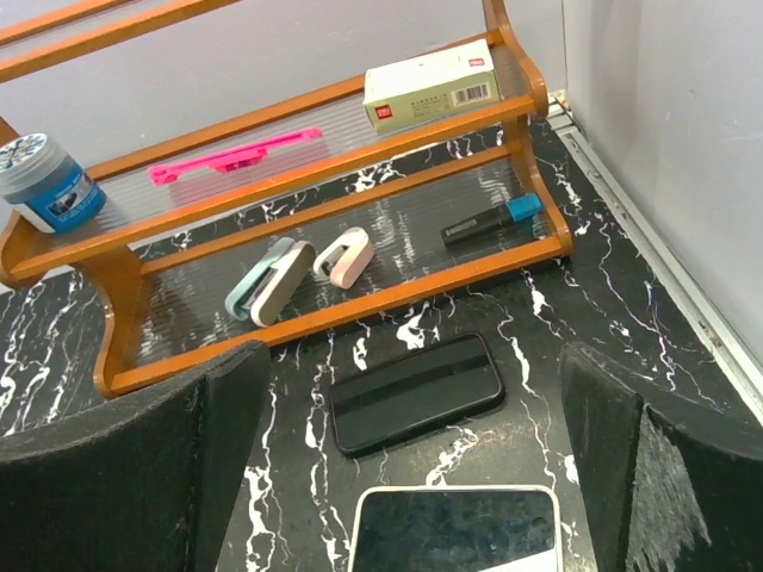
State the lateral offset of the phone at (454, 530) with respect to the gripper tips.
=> Right by 2.0 cm.
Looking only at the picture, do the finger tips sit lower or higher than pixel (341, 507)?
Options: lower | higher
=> higher
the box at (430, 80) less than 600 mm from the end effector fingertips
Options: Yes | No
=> Yes
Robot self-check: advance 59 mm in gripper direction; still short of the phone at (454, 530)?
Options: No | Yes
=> No
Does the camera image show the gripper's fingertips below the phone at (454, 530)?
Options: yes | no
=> no
